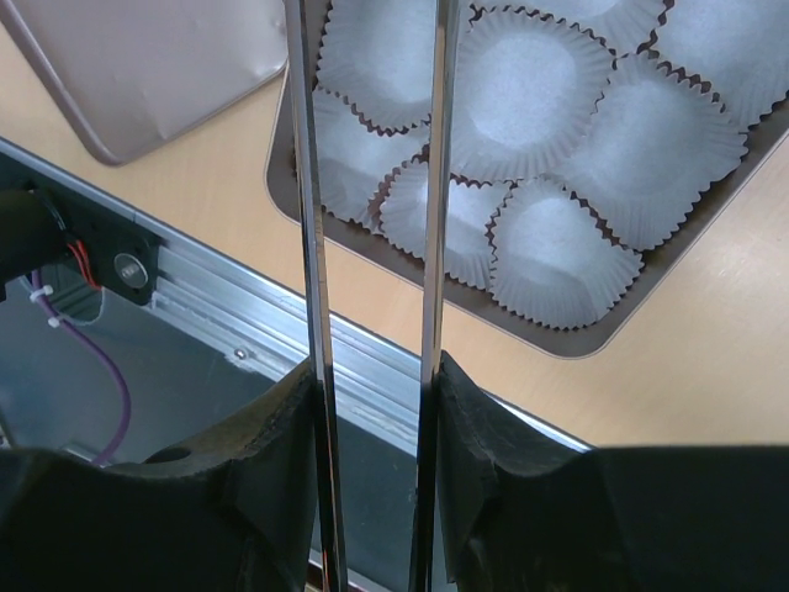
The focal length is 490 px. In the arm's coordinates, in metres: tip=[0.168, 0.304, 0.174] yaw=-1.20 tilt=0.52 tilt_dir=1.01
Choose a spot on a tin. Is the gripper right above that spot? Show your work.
Tin: at (580, 345)
Where the gripper would land: (469, 227)
Offset right in the picture ≈ 0.067 m
Offset up in the picture ≈ -0.066 m
Picture right, in the arm's axes = (cos(yaw), sin(yaw)) = (cos(-1.20), sin(-1.20)) = (0.362, -0.932)
Picture up, in the arm's axes = (-sin(yaw), cos(yaw)) = (0.932, 0.362)
Move = offset right * picture right + offset up * picture up = 0.067 * (0.362, -0.932) + (-0.066) * (0.932, 0.362) = (-0.037, -0.086) m
Target = tip + move = (0.168, 0.304) + (-0.037, -0.086) = (0.131, 0.218) m
Distance to move = sqrt((-0.037)^2 + (-0.086)^2) = 0.094 m
Lined up (within 0.02 m)? 0.094 >= 0.02, so no
